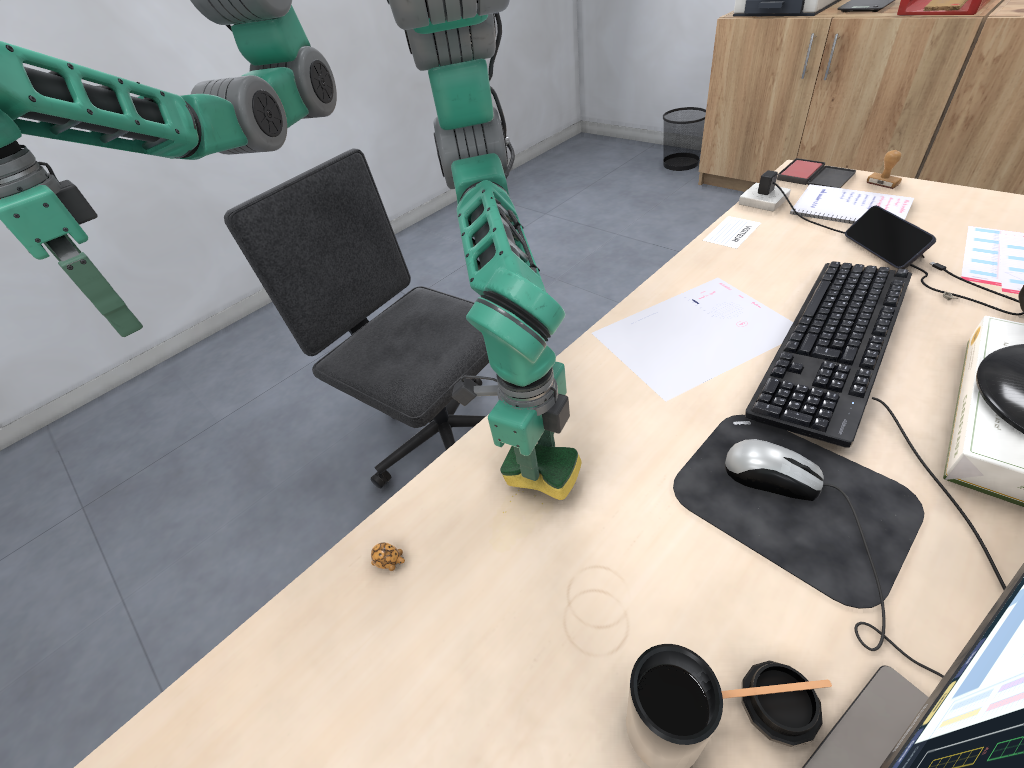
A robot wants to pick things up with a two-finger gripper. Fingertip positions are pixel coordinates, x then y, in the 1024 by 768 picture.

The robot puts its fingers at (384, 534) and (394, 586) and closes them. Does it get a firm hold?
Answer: Yes

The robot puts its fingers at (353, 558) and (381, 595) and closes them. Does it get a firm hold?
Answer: No

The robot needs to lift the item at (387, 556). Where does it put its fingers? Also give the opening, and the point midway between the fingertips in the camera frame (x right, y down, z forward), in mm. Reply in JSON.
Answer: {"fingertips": [[361, 574], [413, 543]], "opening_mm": 71, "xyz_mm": [-159, 224, 640]}

